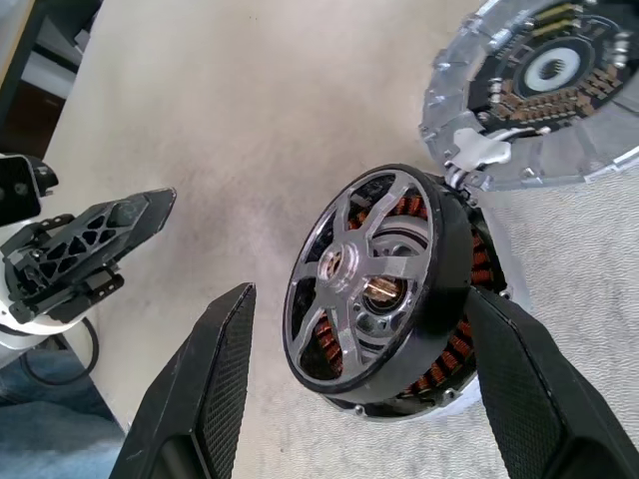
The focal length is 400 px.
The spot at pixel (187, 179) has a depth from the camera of 313 millimetres.
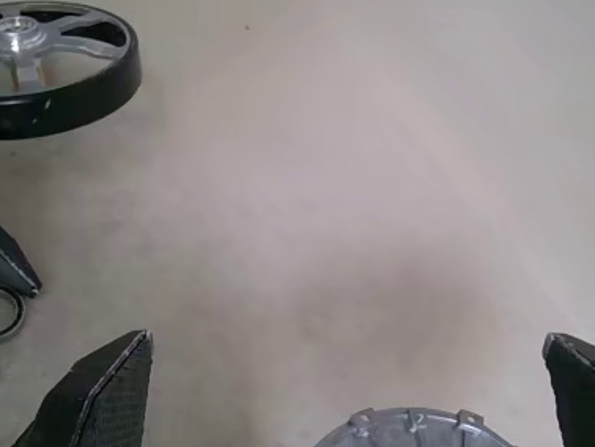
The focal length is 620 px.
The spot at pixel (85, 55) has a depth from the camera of 253 millimetres.
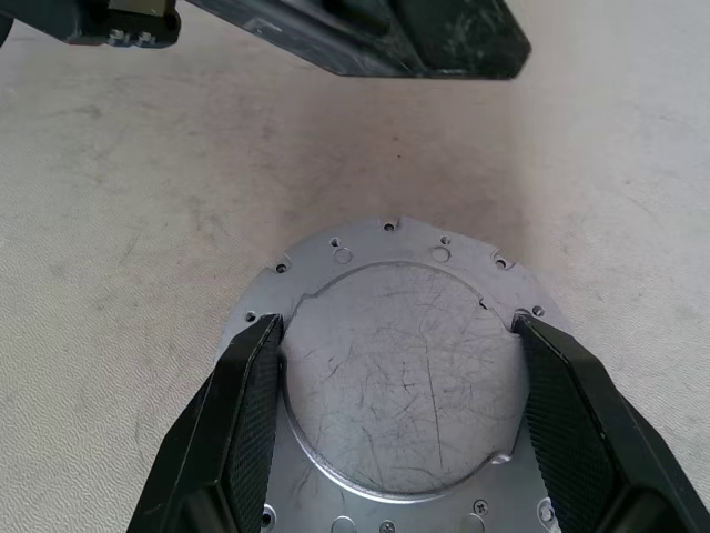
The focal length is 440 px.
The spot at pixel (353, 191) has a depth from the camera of 160 millimetres.
